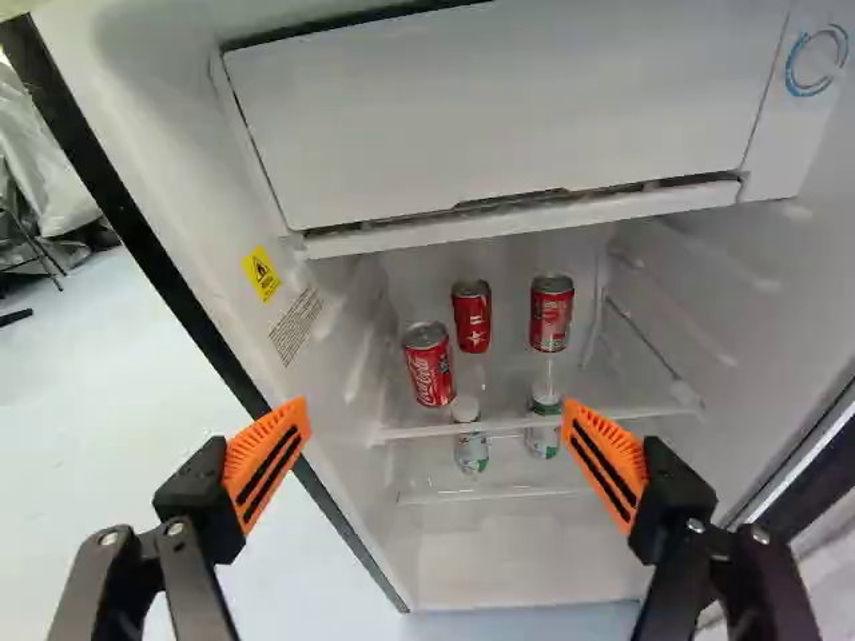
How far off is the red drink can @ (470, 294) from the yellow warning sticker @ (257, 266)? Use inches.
The straight-line distance between the yellow warning sticker @ (257, 266) and the red drink can @ (470, 294) is 11.0 in.
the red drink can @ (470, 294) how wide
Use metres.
The red drink can @ (470, 294) measures 0.052 m across.
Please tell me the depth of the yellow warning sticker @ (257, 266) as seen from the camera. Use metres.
The distance from the camera to the yellow warning sticker @ (257, 266) is 0.217 m.
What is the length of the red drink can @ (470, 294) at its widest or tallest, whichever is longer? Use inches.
The true length of the red drink can @ (470, 294), not its pixel size, is 4.2 in.
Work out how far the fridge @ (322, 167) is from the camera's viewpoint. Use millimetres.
From where the picture was taken, the fridge @ (322, 167) is about 215 mm away.
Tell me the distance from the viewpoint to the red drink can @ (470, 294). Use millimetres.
The depth of the red drink can @ (470, 294) is 441 mm.
